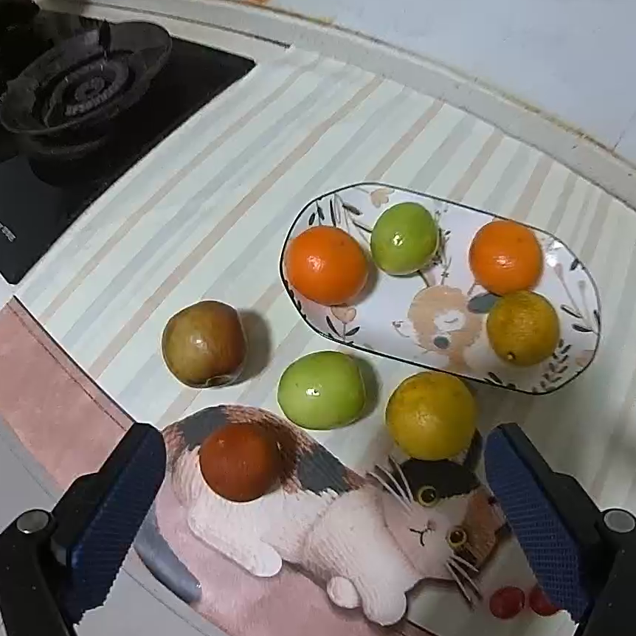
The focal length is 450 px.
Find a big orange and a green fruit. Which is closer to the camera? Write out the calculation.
Big orange: at (325, 261), depth ≈ 33.0 cm
Green fruit: at (321, 387), depth ≈ 29.7 cm
Comparison: 29.7 < 33.0
Closer: green fruit
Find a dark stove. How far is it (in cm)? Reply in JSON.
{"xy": [22, 131], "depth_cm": 42.2}
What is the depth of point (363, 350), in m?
0.332
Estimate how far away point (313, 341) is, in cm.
36.5
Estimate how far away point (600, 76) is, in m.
0.353
